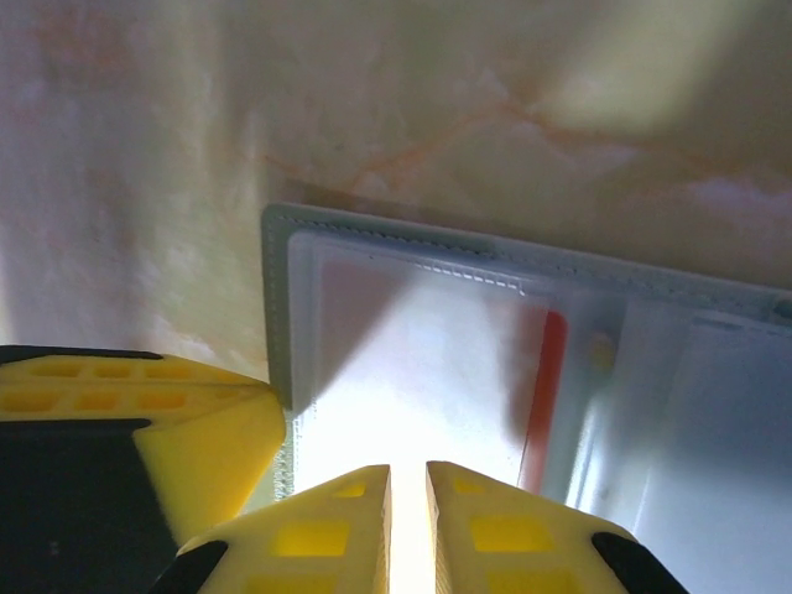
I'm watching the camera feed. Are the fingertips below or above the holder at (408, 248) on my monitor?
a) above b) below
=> b
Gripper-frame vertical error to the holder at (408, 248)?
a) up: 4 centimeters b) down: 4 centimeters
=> a
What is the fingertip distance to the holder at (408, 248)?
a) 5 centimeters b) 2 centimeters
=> a
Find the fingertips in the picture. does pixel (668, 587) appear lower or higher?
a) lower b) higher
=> a
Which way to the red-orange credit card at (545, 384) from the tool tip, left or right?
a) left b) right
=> b
